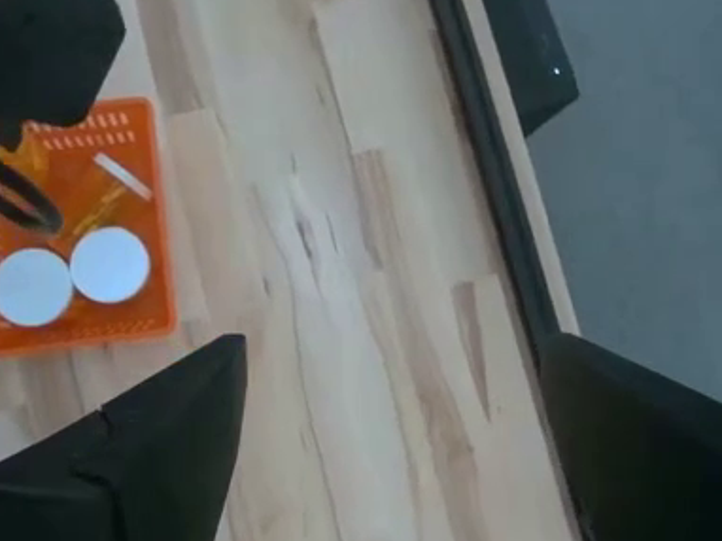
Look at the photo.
Q: The orange basket is how far from the camera?
A: 42.4 centimetres
Q: Edge to edge, how wide is the white cap at (112, 260)?
A: 4.5 centimetres
Q: From this vantage point, how far off is the white cap at (112, 260)?
A: 36.6 centimetres
Q: From the orange basket at (116, 133), how far is the white cap at (112, 260)?
A: 10.6 centimetres
